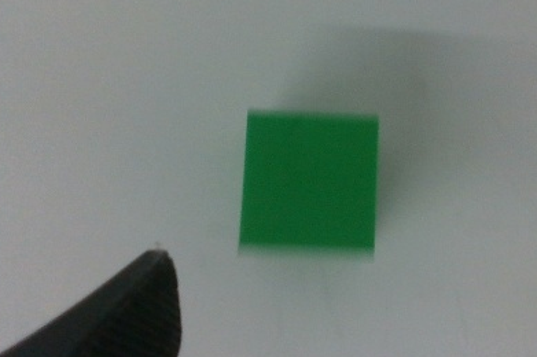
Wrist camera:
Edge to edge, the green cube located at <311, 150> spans 1.9 inches.
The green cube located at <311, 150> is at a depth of 9.1 inches.
